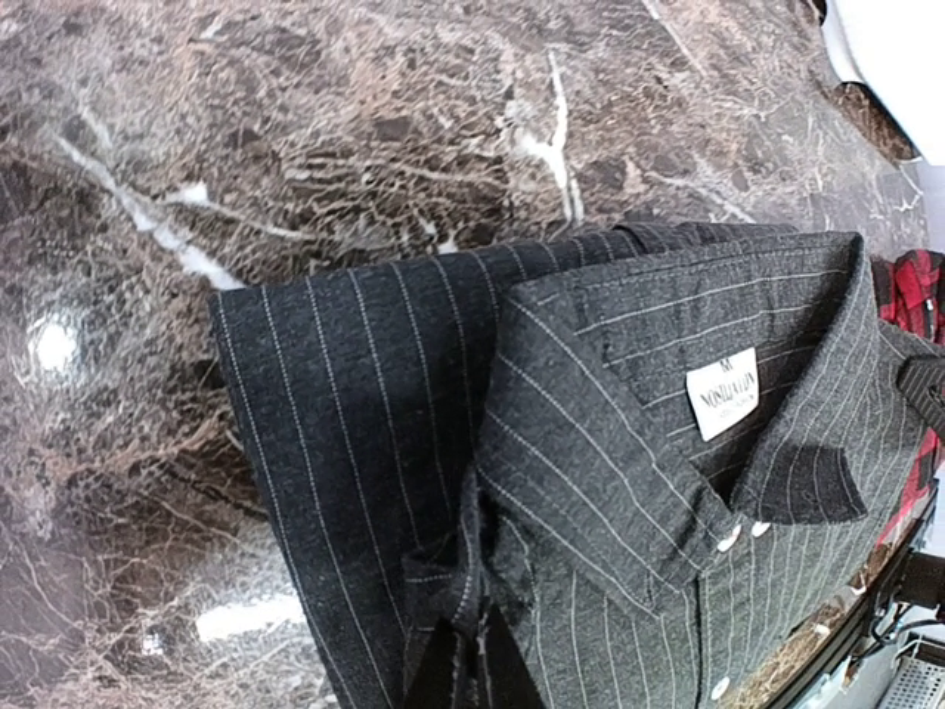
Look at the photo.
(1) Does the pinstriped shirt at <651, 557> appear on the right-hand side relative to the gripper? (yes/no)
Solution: Yes
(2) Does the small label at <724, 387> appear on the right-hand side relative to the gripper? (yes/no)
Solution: Yes
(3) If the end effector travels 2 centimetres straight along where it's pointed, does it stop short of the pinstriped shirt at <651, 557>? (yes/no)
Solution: Yes
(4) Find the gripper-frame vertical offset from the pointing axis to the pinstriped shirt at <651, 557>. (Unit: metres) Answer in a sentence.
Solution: The up/down offset of the pinstriped shirt at <651, 557> from the tool axis, in gripper coordinates, is 0.024 metres down.
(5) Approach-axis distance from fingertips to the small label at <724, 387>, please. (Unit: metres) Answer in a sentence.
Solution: The remaining forward travel before the fingers are even with the small label at <724, 387> is 0.067 metres.
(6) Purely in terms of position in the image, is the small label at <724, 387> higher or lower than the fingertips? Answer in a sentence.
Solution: In the image, the small label at <724, 387> appears higher than the fingertips.
